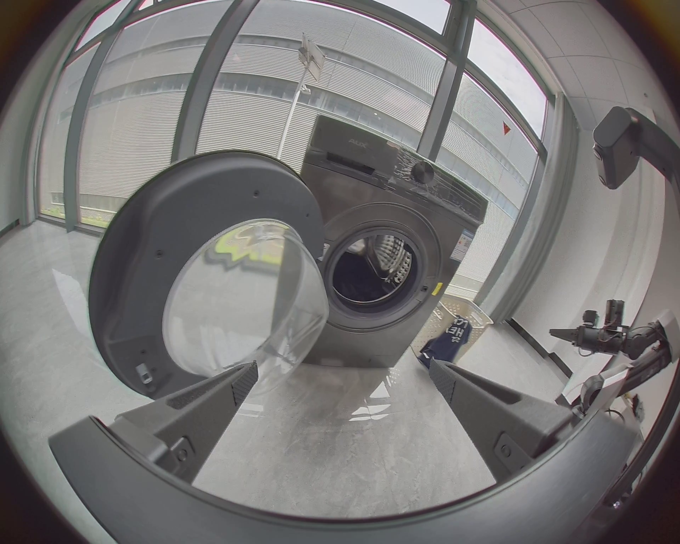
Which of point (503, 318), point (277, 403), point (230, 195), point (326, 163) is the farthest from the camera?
point (503, 318)

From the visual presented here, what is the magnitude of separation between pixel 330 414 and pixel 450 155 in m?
1.717

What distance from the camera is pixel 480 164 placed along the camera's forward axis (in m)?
1.158

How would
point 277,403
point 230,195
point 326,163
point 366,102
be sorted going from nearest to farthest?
point 230,195 < point 326,163 < point 277,403 < point 366,102

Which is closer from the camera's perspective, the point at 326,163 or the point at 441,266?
the point at 326,163

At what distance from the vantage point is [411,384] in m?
0.761

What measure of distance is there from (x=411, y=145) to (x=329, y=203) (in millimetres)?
1018

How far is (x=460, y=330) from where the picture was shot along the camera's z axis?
0.740m

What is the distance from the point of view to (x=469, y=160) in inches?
44.63

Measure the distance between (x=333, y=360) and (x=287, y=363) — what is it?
0.429 meters

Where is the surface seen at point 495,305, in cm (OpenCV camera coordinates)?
(164.2, 35.6, 156.8)

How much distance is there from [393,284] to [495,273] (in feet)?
6.029

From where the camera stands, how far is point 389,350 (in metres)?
0.733

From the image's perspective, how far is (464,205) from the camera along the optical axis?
0.469 metres

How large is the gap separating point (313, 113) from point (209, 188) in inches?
43.93

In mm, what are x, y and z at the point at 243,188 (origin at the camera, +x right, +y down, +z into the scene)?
(-109, -94, 181)

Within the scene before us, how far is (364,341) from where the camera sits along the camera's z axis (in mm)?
681

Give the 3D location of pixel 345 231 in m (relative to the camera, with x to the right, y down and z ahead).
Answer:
(0.014, -0.106, 0.482)

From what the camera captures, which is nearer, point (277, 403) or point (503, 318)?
point (277, 403)

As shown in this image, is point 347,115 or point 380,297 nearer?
point 380,297

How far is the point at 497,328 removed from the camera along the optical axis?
1605mm

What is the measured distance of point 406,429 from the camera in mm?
548

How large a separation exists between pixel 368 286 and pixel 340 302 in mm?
198
